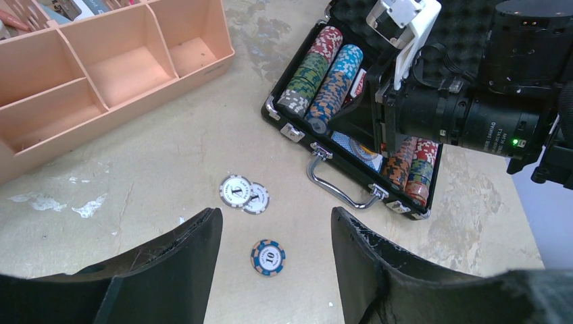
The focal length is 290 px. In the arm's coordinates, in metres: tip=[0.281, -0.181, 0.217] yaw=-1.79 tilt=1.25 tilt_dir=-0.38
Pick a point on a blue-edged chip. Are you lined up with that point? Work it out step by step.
Blue-edged chip: pixel (267, 253)
Where the gripper would land, going straight down: (204, 249)
Error right in the image ≈ 0.073 m
Error up in the image ≈ -0.001 m
Image right, in the arm's axes = (cos(yaw), sin(yaw)) = (cos(-1.79), sin(-1.79)) = (-0.217, -0.976)
Image up, in the arm's axes = (-sin(yaw), cos(yaw)) = (0.976, -0.217)
Move = error right × image right + error up × image up = 0.073 × (-0.217, -0.976) + (-0.001) × (0.976, -0.217) = (-0.017, -0.071) m
Goal = tip + move = (0.281, -0.181) + (-0.017, -0.071) = (0.264, -0.252) m
Distance to move = √((-0.017)² + (-0.071)²) = 0.073 m
Lined up (within 0.02 m)? 0.073 ≥ 0.02, so no
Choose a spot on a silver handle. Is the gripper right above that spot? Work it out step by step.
Silver handle: pixel (378, 194)
Where the gripper would land, going straight down: (204, 249)
Error right in the image ≈ 0.227 m
Error up in the image ≈ 0.083 m
Image right, in the arm's axes = (cos(yaw), sin(yaw)) = (cos(-1.79), sin(-1.79)) = (-0.217, -0.976)
Image up, in the arm's axes = (-sin(yaw), cos(yaw)) = (0.976, -0.217)
Move = error right × image right + error up × image up = 0.227 × (-0.217, -0.976) + 0.083 × (0.976, -0.217) = (0.032, -0.240) m
Goal = tip + move = (0.281, -0.181) + (0.032, -0.240) = (0.313, -0.421) m
Distance to move = √(0.032² + (-0.240)²) = 0.242 m
Lined up (within 0.02 m)? 0.242 ≥ 0.02, so no
